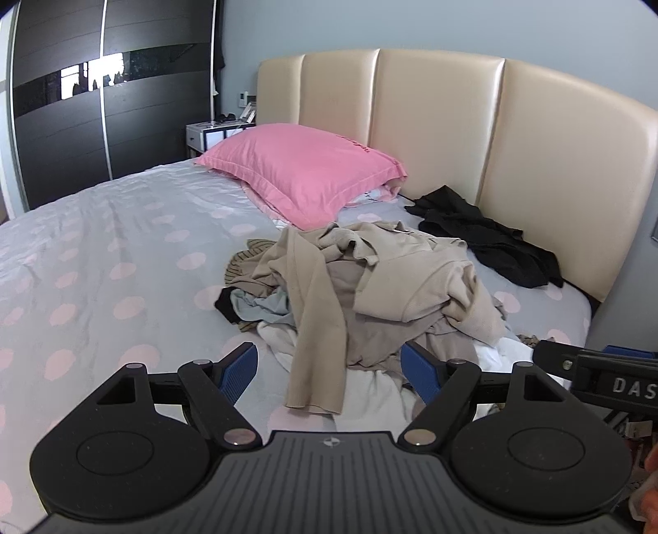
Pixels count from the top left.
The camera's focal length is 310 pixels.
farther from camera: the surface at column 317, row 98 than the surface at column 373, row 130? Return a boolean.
True
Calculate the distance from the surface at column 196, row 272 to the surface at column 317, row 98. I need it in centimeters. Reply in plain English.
Just about 98.9 centimeters.
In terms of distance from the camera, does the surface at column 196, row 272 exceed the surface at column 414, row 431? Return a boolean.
True
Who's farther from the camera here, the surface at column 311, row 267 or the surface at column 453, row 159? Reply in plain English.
The surface at column 453, row 159 is further away.
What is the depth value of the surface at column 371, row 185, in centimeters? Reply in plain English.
It's 93.2 centimeters away.
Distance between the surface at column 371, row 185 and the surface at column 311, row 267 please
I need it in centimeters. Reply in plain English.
It's about 60.3 centimeters.
